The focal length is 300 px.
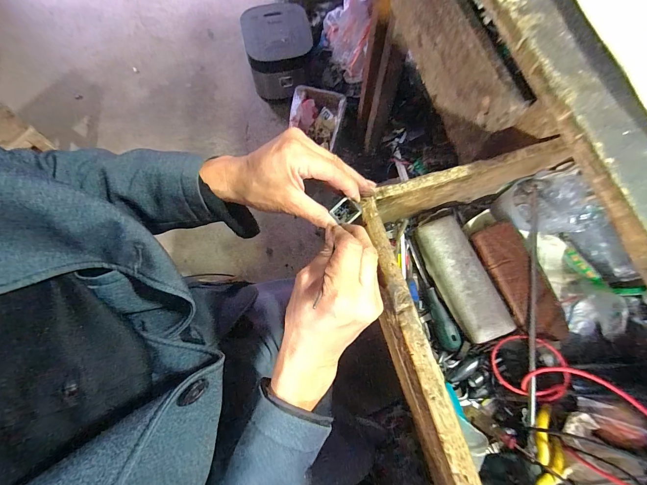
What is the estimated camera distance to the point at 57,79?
1345 mm

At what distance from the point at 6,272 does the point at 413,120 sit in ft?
2.91

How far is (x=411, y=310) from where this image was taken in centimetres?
28.2

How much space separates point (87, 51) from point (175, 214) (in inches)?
62.73

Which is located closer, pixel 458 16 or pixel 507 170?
pixel 507 170

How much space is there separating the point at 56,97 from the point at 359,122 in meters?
1.36

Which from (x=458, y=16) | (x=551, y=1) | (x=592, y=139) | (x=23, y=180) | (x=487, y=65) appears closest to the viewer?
(x=23, y=180)

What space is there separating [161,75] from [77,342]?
1438 mm

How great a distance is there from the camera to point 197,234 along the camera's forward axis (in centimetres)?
105.0

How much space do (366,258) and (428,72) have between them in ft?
1.30

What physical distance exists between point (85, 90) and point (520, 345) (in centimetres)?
177.6

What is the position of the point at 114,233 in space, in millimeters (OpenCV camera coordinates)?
(-167, -7, 236)

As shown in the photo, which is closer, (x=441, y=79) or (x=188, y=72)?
(x=441, y=79)

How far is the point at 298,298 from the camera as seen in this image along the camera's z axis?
261 millimetres

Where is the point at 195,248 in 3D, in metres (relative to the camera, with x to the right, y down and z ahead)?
(-0.450, 0.022, 1.043)

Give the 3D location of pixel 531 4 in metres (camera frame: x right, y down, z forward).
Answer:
(0.201, -0.231, 0.286)

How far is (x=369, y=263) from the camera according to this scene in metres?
0.26

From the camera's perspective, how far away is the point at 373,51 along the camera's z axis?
0.98 meters

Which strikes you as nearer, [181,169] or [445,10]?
[181,169]

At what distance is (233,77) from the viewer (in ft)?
4.19

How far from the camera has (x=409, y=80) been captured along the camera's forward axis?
79.0cm

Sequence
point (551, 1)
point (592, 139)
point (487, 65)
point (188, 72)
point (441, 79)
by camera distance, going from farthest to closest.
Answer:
point (188, 72) → point (441, 79) → point (487, 65) → point (551, 1) → point (592, 139)

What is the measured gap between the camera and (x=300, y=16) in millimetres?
1046
